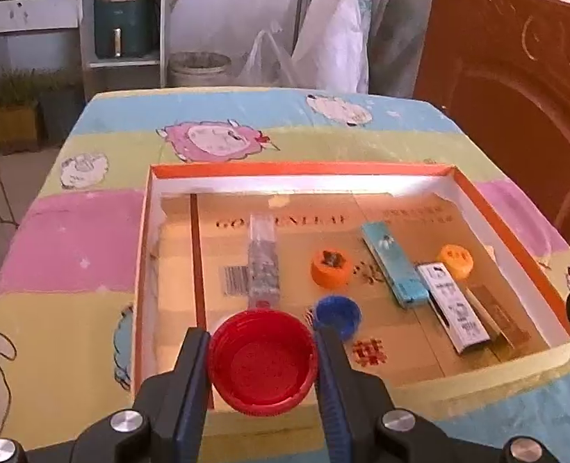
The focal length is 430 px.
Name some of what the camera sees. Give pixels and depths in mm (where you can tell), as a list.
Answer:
- clear packet (262, 263)
- teal box (393, 263): 311 mm
- red bottle cap (262, 365): 118 mm
- orange-rimmed cardboard tray (302, 169): 380 mm
- blue cap (336, 315)
- cartoon-sheep cloth (75, 250): 302 mm

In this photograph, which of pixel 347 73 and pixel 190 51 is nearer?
pixel 347 73

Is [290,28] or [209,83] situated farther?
[290,28]

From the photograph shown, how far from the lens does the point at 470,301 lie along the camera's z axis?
292 mm

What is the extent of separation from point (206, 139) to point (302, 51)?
1.226 metres

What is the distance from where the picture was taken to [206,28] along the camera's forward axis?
6.097ft

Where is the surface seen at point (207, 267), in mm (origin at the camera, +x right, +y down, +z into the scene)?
(-55, 26, 300)

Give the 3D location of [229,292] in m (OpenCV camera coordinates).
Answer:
(-0.038, 0.041, 0.285)

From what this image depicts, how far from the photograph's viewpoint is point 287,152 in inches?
18.10

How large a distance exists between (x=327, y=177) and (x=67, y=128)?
5.453 ft

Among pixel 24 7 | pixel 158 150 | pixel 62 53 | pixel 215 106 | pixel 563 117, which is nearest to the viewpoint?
pixel 158 150

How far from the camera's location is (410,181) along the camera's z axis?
40.7 cm

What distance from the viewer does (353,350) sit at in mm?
261

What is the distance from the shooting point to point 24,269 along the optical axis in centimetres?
27.7

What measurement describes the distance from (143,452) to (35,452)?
0.024m

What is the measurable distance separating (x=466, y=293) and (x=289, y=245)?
14.1 centimetres

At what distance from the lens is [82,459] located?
64 millimetres

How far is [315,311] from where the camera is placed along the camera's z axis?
0.877ft
